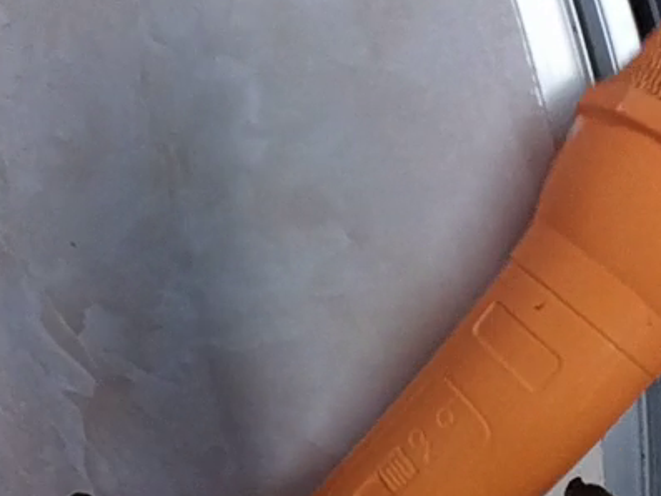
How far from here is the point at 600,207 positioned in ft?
0.28

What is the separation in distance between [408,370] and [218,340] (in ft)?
0.14

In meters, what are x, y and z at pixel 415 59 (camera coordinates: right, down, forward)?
(0.017, -0.039, 0.116)

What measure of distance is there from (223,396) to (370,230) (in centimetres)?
5.0

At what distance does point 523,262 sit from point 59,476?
128 millimetres

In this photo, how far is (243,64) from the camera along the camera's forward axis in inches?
4.72

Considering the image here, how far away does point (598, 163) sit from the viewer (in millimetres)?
86

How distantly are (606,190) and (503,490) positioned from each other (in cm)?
5.1

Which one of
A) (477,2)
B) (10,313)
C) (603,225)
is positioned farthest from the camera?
(10,313)

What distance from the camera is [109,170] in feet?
0.41

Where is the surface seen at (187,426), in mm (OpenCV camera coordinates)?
(-33, 42, 131)

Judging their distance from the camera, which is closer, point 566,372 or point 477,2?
point 566,372

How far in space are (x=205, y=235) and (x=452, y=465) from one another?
0.07 m

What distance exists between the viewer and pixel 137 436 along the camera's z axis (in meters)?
0.13

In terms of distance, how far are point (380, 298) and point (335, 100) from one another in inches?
1.66

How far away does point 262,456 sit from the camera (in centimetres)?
13.0

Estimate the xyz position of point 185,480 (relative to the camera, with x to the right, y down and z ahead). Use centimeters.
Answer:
(-3.5, 5.7, 13.3)

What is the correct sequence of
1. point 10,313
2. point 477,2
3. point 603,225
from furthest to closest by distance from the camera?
point 10,313 → point 477,2 → point 603,225

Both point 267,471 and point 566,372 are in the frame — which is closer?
point 566,372

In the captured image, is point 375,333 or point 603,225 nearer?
point 603,225

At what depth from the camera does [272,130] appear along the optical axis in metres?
0.12

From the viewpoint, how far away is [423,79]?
0.12m

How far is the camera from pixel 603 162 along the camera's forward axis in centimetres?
8.5
